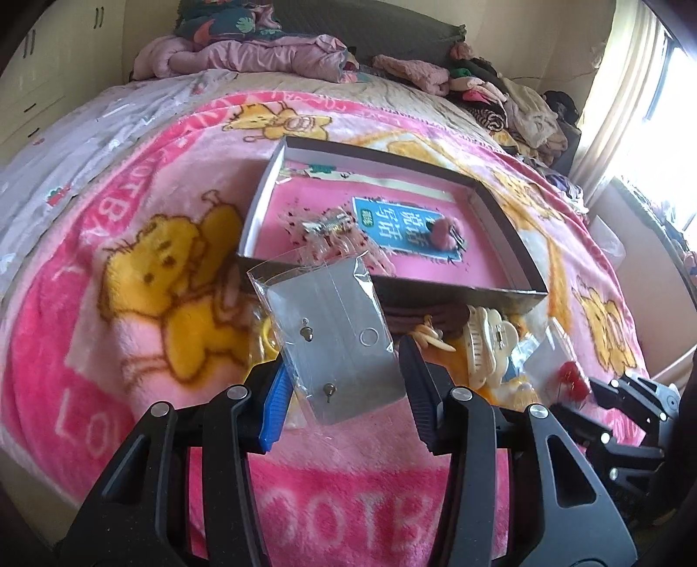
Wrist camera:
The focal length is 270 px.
depth at pixel [374, 453]: 15.0 cm
pixel [574, 257] compared to pixel [343, 261], nearer: pixel [343, 261]
camera-nearest of pixel [553, 248] and pixel [534, 121]: pixel [553, 248]
